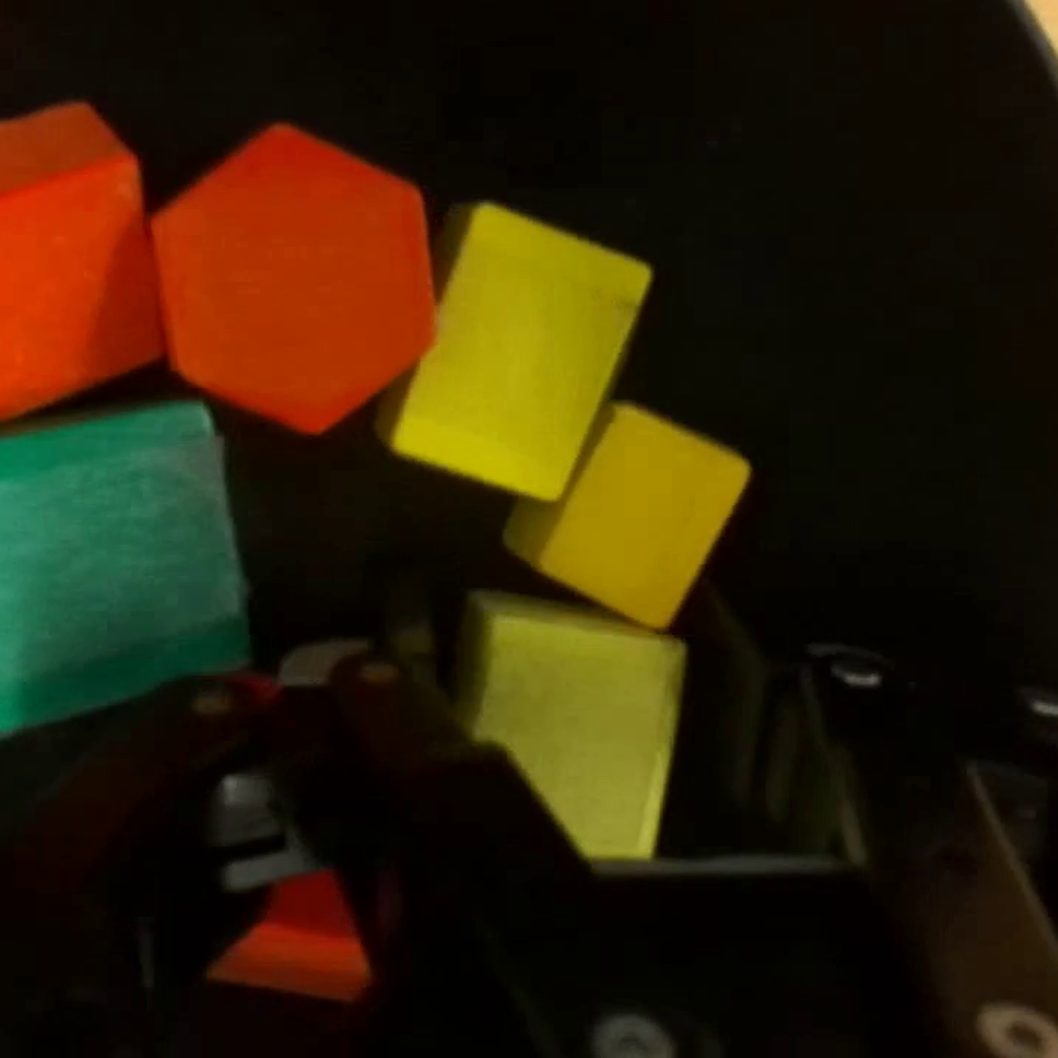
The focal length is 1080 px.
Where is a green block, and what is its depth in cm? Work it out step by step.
Location: (80, 573)
Endpoints: (45, 423), (102, 707)
Size in pixels = √((102 - 45)² + (707 - 423)²) = 290 px
Real size ≈ 3.8 cm
Depth = focal length × real size / size in pixels = 1080 × 3.8 / 290 = 14.2 cm
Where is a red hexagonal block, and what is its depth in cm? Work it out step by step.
Location: (300, 279)
Endpoints: (156, 215), (428, 342)
Size in pixels = √((428 - 156)² + (342 - 215)²) = 300 px
Real size ≈ 3.7 cm
Depth = focal length × real size / size in pixels = 1080 × 3.7 / 300 = 13.3 cm
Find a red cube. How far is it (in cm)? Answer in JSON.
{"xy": [36, 279], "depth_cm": 12.7}
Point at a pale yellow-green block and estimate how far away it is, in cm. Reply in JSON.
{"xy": [578, 735], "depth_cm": 15.7}
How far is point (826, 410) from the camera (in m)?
0.154
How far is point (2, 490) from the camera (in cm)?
13.4
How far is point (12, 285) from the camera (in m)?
0.126
